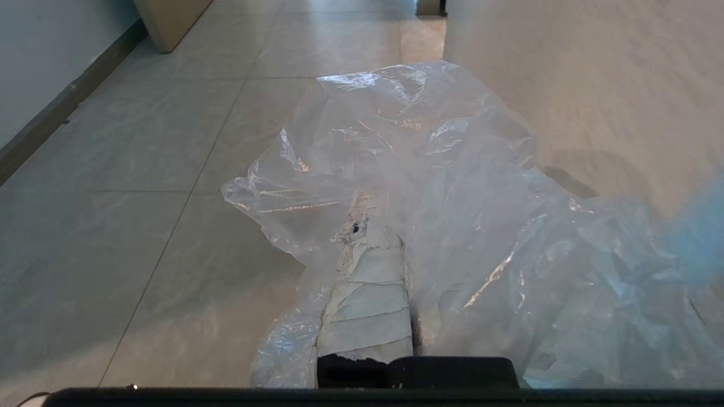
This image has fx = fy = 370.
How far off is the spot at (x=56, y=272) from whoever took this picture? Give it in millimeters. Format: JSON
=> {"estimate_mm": 882}
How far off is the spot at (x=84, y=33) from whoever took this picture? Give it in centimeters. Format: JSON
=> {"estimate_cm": 139.3}
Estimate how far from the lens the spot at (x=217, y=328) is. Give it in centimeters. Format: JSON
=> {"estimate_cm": 77.5}
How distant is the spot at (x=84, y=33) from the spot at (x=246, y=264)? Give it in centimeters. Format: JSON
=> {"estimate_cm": 123.9}
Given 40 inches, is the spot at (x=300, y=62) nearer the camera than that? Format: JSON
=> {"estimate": false}
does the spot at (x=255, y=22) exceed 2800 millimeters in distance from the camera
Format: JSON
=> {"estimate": false}
